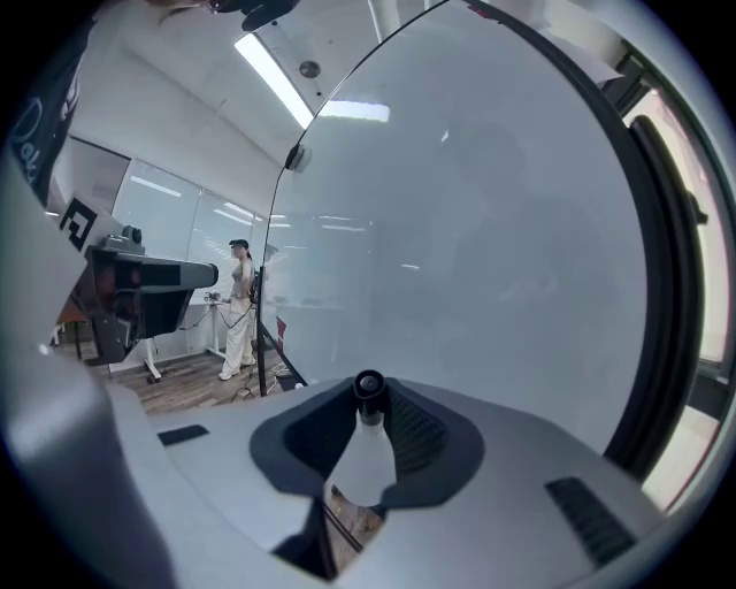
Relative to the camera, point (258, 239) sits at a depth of 2.79 m.
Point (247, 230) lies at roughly 2.58 m from the camera.
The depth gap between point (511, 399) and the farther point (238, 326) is 1.70 m.
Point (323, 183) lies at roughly 0.32 m from the camera.
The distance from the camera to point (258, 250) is 2.82 m.
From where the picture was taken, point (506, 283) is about 0.09 m away.
